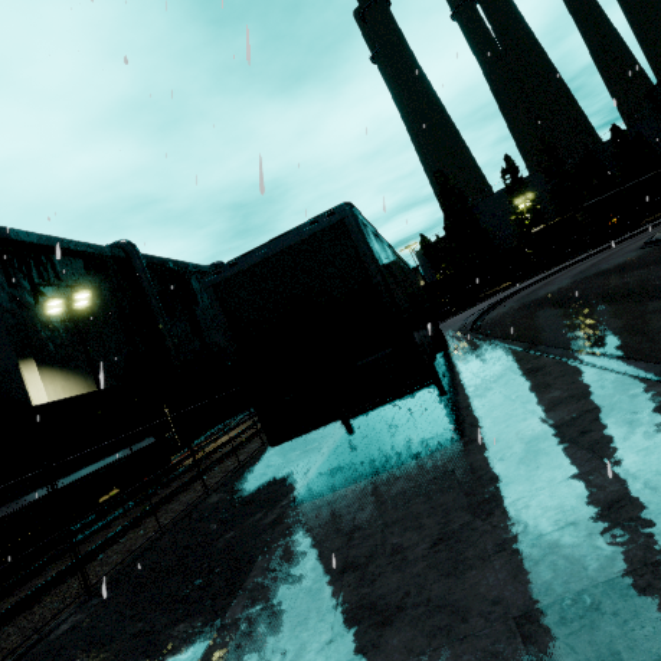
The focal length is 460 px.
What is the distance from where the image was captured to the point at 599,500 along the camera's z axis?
140 inches

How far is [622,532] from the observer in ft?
10.2

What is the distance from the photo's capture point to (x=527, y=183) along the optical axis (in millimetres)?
59580

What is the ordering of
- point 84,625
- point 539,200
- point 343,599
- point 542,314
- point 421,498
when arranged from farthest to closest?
1. point 539,200
2. point 542,314
3. point 84,625
4. point 421,498
5. point 343,599

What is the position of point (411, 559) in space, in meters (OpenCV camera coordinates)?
(0.68, 1.87, 4.04)

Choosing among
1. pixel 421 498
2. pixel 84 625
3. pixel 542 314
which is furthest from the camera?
pixel 542 314

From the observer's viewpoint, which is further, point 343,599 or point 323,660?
point 343,599

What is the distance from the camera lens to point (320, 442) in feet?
46.0

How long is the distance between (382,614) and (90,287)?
3363cm

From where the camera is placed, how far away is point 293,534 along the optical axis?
5.95 m

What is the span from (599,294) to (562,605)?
52.4 feet

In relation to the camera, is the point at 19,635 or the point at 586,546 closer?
the point at 586,546

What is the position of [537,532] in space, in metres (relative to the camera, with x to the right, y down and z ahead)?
(1.54, 1.47, 3.55)

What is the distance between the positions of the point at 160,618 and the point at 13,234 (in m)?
26.8

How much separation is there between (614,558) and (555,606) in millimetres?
501

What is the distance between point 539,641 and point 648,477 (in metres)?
1.68

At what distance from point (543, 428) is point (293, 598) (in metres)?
3.27

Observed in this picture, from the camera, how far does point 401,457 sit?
7.02 meters

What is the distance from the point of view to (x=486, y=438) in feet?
19.9

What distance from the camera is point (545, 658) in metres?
2.48

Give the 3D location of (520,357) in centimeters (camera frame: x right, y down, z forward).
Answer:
(418, 55, 1011)

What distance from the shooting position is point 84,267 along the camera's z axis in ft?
106

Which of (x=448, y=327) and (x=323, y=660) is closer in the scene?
(x=323, y=660)
